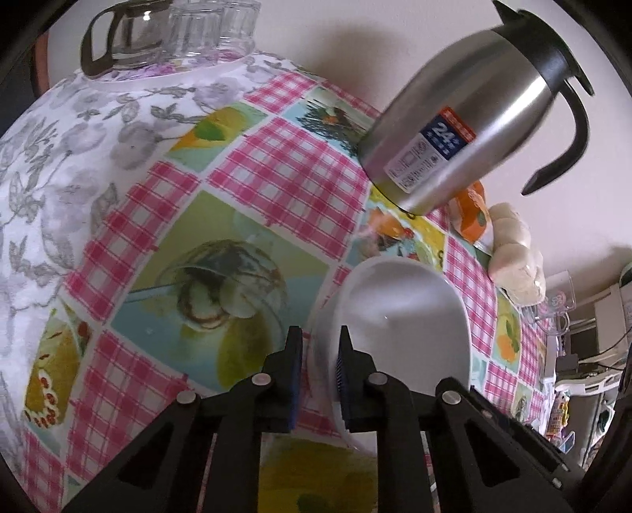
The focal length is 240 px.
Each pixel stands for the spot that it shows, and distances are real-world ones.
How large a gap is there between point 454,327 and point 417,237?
0.125 m

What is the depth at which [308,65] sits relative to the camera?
0.290 metres

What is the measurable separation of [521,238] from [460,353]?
25.2cm

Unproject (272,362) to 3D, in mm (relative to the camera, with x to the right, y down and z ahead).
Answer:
(-16, 35, 87)

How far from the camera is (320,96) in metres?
0.262

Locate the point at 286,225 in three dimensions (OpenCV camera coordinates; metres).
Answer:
(-0.021, -0.034, 0.178)

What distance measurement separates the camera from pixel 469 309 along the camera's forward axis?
0.241 metres

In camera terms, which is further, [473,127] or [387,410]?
[473,127]

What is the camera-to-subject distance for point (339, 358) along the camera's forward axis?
0.293 feet

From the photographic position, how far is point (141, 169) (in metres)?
0.142

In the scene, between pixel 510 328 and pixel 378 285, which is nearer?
pixel 378 285

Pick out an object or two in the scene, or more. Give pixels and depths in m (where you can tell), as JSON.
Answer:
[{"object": "glass jug", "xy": [140, 38]}, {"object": "white bowl", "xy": [402, 315], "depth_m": 0.159}, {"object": "steel thermos", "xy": [454, 130], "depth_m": 0.151}]

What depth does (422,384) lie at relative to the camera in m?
0.144

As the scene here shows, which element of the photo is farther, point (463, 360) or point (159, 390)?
point (463, 360)

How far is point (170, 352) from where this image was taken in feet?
0.391

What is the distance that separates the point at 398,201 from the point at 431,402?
0.215 metres

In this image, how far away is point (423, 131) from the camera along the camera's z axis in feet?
0.554

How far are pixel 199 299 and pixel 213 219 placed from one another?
0.184 feet
